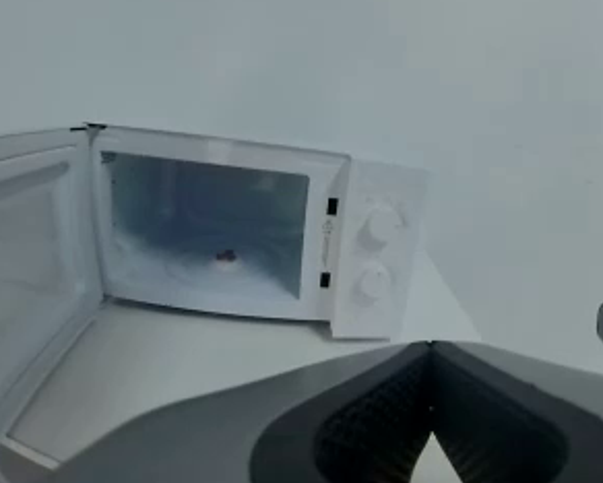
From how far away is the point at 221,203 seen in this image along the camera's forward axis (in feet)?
2.05

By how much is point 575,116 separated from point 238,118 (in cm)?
81.4

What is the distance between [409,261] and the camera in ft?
1.19

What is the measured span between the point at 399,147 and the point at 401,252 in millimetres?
359

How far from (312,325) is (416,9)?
64.9 cm

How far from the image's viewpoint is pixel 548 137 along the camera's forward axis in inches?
21.72

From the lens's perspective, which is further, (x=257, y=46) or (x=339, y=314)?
(x=257, y=46)

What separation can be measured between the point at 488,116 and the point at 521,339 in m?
0.67

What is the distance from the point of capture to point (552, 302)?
692 millimetres

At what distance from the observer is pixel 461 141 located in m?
0.60

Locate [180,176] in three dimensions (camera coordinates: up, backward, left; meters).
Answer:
(0.117, -0.619, 0.234)

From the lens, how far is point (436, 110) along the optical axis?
0.59 m

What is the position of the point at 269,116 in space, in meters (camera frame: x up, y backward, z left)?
(0.258, -0.653, 0.078)

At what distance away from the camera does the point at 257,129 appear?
66.6 cm

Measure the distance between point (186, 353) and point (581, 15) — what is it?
1.06 metres

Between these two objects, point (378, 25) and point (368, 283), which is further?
point (378, 25)

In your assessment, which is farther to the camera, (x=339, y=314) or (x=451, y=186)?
(x=451, y=186)

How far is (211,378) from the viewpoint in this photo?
0.38 metres

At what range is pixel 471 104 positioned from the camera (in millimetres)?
567

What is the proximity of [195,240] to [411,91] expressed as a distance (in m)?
0.52

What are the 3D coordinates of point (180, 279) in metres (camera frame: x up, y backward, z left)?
(-0.056, -0.478, 0.174)
